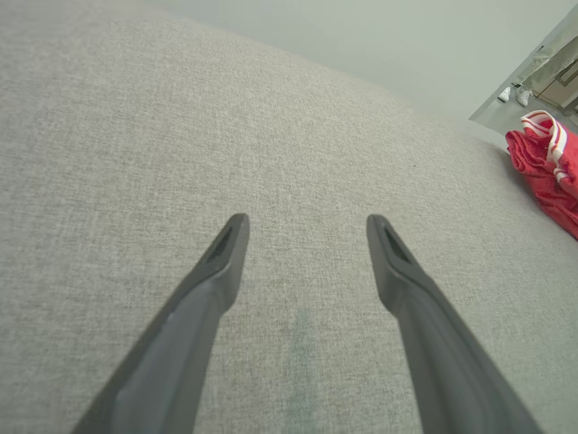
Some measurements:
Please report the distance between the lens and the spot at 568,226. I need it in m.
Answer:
0.331 m
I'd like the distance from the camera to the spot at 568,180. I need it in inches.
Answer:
11.7 in
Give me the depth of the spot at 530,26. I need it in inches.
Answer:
23.7 in
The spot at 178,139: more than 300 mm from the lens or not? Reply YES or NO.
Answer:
NO
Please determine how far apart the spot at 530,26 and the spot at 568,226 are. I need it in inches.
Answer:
21.9 in
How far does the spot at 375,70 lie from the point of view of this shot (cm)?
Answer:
67.1 cm
